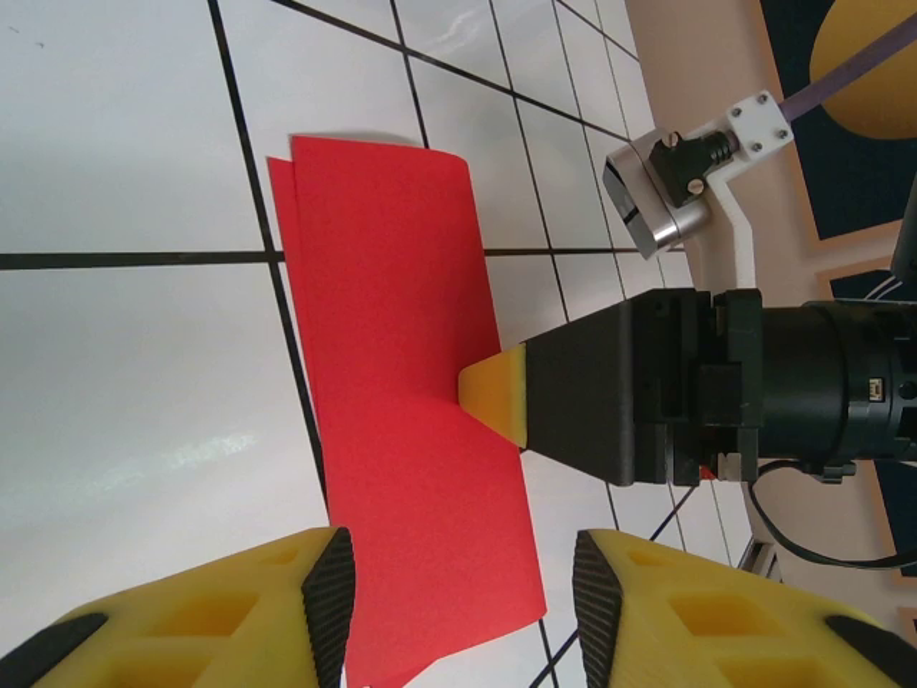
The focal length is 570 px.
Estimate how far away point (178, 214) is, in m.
0.166
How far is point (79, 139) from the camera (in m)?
0.149
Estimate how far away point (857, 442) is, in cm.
18.8
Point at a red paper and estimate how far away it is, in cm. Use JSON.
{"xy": [383, 251], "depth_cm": 23.0}
